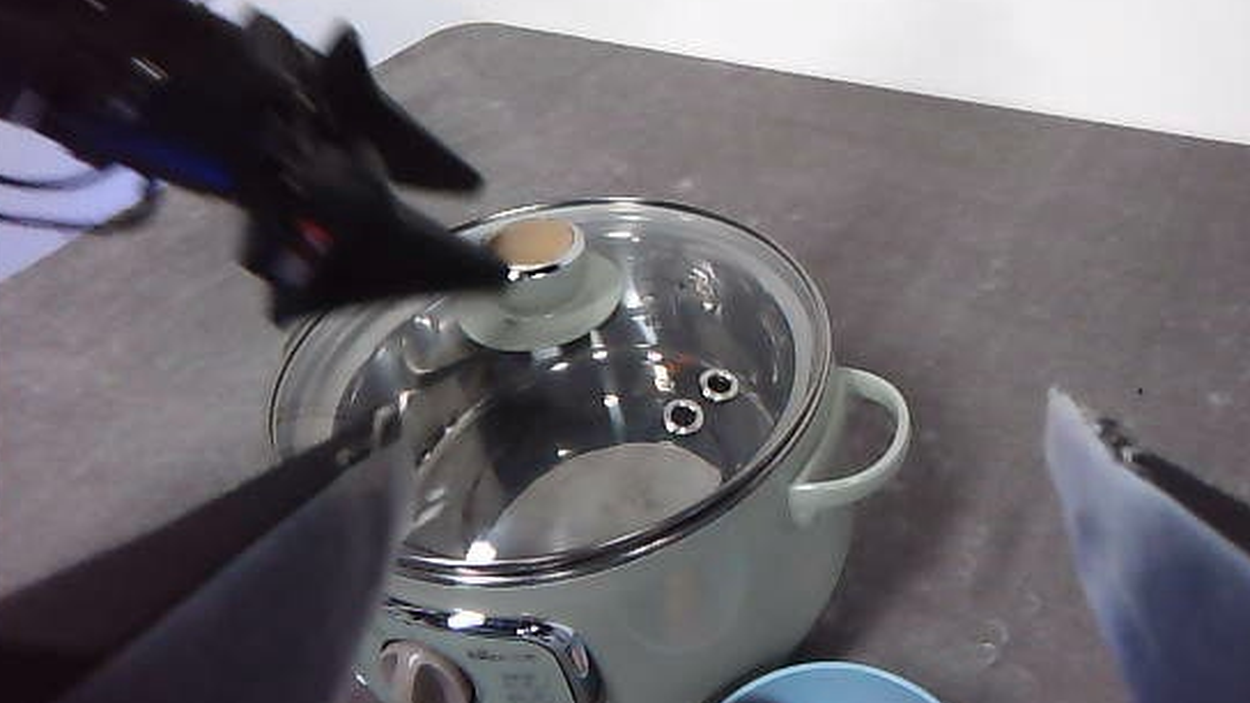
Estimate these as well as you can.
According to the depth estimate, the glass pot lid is 54 centimeters from the camera.
